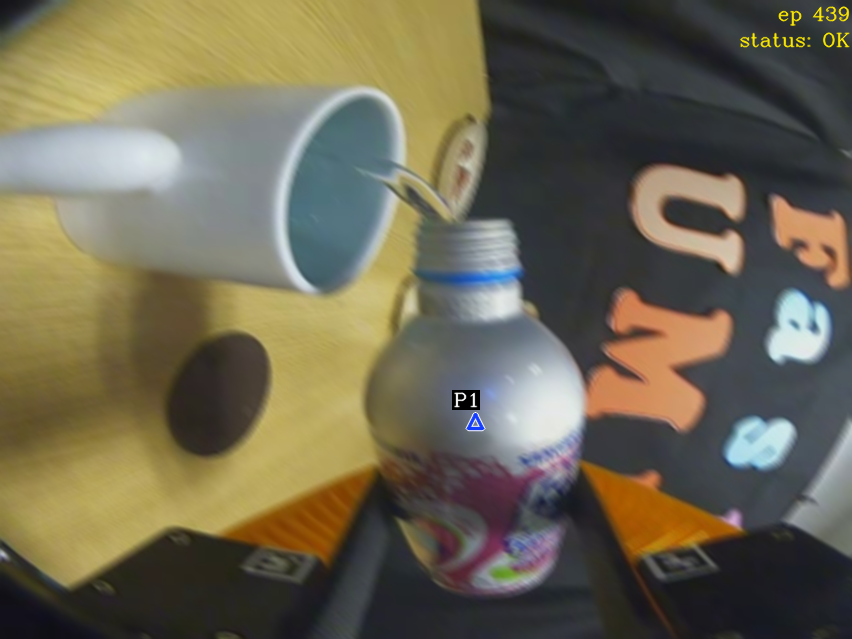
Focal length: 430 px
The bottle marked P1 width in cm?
6.2 centimeters
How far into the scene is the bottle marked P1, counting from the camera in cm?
10.1 centimeters
